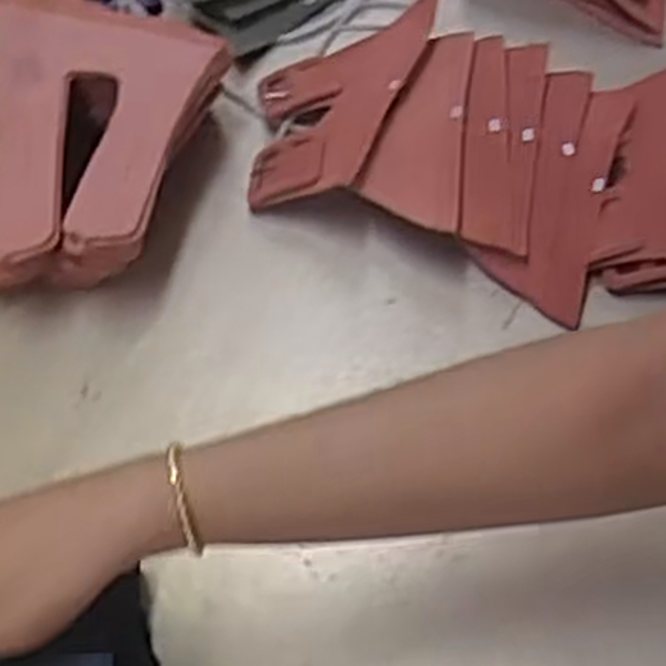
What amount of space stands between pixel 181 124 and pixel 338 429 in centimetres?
26.9

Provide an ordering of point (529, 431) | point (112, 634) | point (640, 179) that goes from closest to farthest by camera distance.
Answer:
1. point (529, 431)
2. point (112, 634)
3. point (640, 179)

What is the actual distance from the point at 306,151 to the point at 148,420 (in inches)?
7.38

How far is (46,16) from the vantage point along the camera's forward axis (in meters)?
0.678

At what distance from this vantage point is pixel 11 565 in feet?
1.375

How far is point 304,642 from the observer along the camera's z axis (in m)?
0.521

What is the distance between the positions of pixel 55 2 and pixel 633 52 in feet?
1.180

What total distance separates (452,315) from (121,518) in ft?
0.853

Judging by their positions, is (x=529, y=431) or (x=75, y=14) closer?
(x=529, y=431)

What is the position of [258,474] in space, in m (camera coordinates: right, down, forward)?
(-0.028, 0.054, 0.421)

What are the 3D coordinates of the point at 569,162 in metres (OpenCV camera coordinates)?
(0.138, -0.099, 0.638)

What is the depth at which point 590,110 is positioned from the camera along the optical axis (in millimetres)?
657

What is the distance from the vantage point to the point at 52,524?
0.425 m

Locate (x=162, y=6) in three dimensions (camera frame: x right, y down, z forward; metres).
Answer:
(-0.114, -0.220, 0.770)

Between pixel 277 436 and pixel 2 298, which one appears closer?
pixel 277 436

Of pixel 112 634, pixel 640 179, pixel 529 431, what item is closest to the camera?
pixel 529 431

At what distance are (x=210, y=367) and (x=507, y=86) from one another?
0.813ft

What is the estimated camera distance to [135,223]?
1.986 ft

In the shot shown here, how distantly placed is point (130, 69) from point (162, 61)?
0.74 inches

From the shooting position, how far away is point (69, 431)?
0.596 meters

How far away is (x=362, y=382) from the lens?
603 mm

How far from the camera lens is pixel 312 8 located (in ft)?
2.457

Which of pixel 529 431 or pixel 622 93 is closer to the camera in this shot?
pixel 529 431
